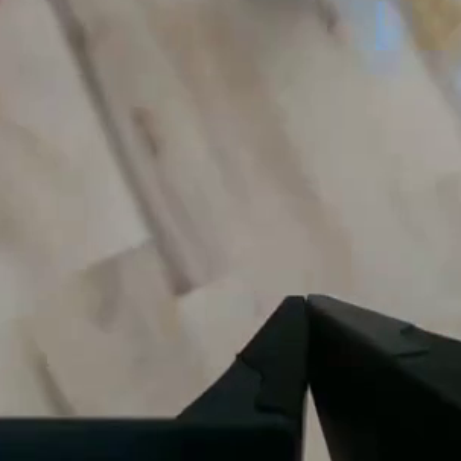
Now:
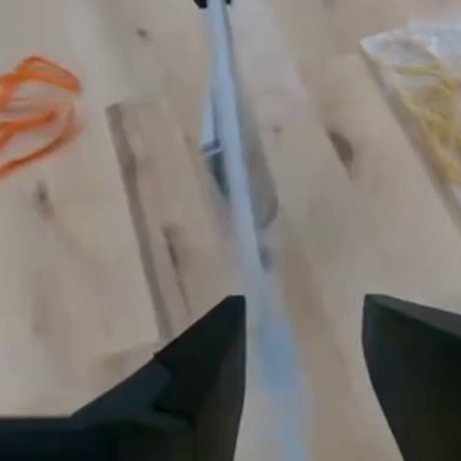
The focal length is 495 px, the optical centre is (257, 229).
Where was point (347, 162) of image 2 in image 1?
[331, 28]
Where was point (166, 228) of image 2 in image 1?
[137, 114]
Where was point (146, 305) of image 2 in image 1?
[126, 205]
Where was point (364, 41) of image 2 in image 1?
out of view
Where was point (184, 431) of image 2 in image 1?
on the gripper
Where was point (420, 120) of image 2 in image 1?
out of view
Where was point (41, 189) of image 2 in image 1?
out of view
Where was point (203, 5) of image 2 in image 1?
moved
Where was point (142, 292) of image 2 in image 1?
[119, 191]
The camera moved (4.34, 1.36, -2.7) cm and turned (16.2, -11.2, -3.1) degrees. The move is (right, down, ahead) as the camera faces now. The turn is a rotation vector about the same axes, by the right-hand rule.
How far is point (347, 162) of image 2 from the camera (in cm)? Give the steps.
Same point in image 1: (331, 28)
Lens distortion: small
Corrected for the turn = (331, 28) rotated by (-16.2, 11.2, 3.1) degrees = (433, 179)
Disparity in x = 433 − 347 = 86 px
Pixels from centre = 433 − 257 = 176 px
Depth = (focal length × move right − pixels from centre × move ahead) / disparity = (495 × 4.34 − 176 × (-2.7)) / 86 = (2148.3 − (-475.2)) / 86 = 2623.5 / 86 = 30.5 cm
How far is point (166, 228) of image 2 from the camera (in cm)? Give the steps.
Same point in image 1: (137, 114)
Lens distortion: small
Corrected for the turn = (137, 114) rotated by (-16.2, 11.2, 3.1) degrees = (241, 254)
Disparity in x = 241 − 166 = 75 px
Pixels from centre = 241 − 257 = -16 px
Depth = (focal length × move right − pixels from centre × move ahead) / disparity = (495 × 4.34 − (-16) × (-2.7)) / 75 = (2148.3 − 43.2) / 75 = 2105.1 / 75 = 28.1 cm
